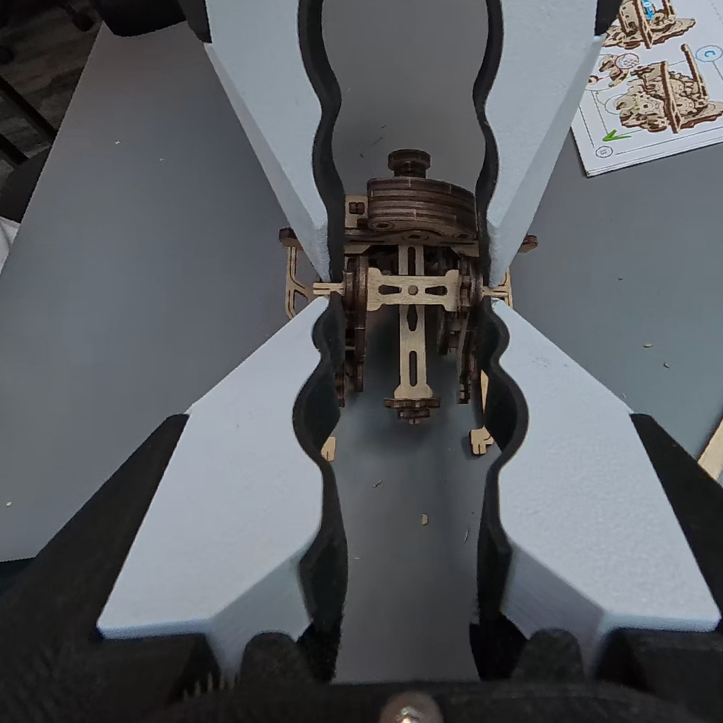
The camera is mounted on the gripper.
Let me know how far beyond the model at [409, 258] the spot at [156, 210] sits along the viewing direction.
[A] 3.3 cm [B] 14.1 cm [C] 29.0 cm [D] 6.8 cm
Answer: [B]
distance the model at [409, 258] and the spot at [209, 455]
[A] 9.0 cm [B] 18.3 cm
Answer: [A]
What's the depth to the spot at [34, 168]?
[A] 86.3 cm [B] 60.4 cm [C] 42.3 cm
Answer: [B]
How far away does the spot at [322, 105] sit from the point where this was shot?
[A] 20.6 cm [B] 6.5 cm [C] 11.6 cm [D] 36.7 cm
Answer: [C]
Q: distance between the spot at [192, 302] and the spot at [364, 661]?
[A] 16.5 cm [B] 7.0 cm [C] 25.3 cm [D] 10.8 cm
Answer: [A]
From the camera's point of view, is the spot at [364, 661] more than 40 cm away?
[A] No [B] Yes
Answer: [A]
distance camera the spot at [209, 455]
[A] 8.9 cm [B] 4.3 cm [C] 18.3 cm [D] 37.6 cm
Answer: [A]
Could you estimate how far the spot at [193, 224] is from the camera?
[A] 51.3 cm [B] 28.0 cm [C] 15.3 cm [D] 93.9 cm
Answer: [B]
